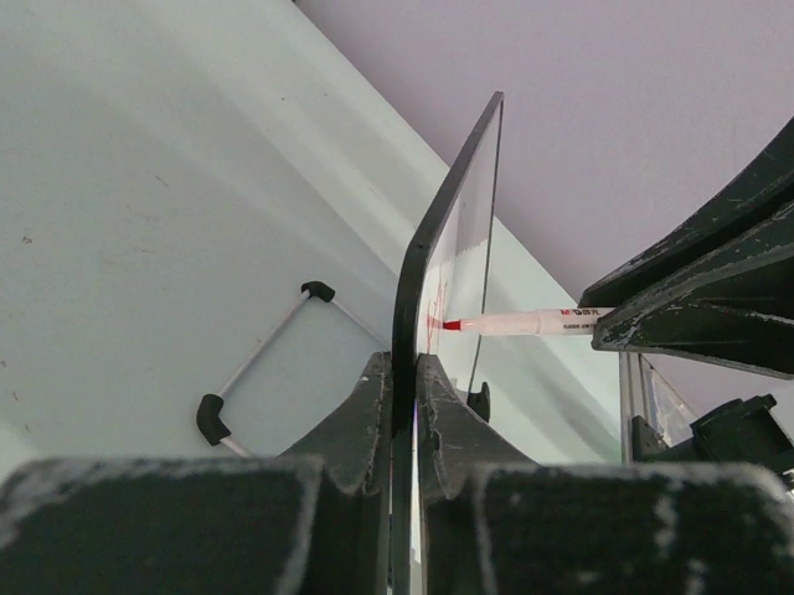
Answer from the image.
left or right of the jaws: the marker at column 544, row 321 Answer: right
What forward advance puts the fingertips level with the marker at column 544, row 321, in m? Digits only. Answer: 0.038
